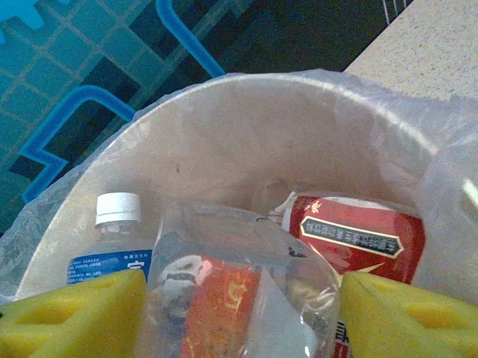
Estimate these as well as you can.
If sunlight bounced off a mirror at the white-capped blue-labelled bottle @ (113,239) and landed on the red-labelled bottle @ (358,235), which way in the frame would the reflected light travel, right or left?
right
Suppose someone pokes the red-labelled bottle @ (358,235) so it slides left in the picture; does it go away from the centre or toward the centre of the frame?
toward the centre
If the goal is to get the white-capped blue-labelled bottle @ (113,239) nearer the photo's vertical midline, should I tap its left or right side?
left
